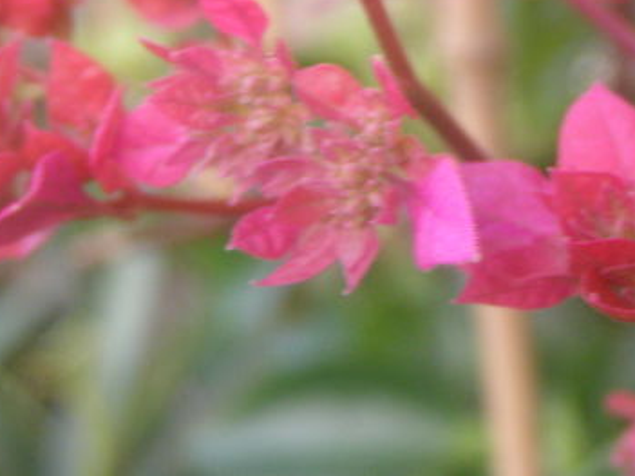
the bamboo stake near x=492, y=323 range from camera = 38.9 cm
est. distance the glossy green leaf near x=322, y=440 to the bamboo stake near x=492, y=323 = 9.7 cm
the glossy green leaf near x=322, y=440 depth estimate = 46.6 cm
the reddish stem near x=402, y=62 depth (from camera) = 26.0 cm
